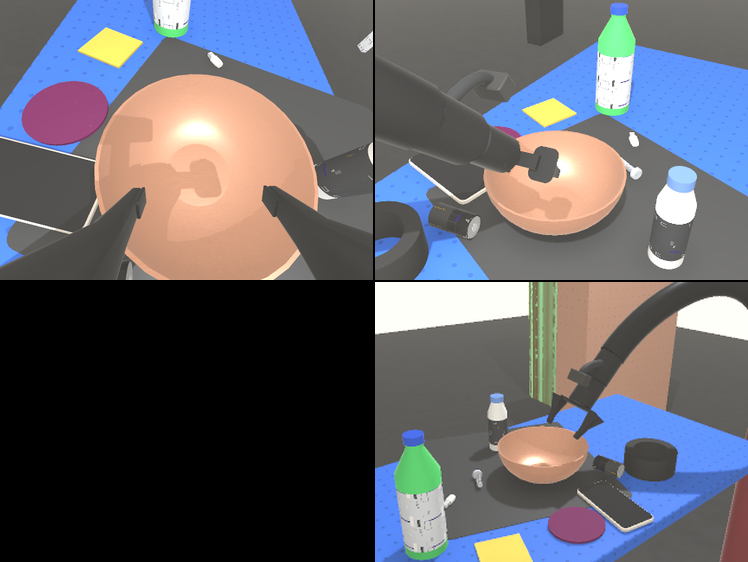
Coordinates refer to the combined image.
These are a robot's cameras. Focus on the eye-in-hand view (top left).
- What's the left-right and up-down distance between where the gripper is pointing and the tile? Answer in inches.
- 6 inches left, then 5 inches up
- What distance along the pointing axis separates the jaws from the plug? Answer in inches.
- About 9 inches
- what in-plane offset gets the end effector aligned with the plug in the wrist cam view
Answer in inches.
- 2 inches right, then 4 inches up
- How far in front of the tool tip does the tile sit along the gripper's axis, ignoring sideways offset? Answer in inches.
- About 9 inches
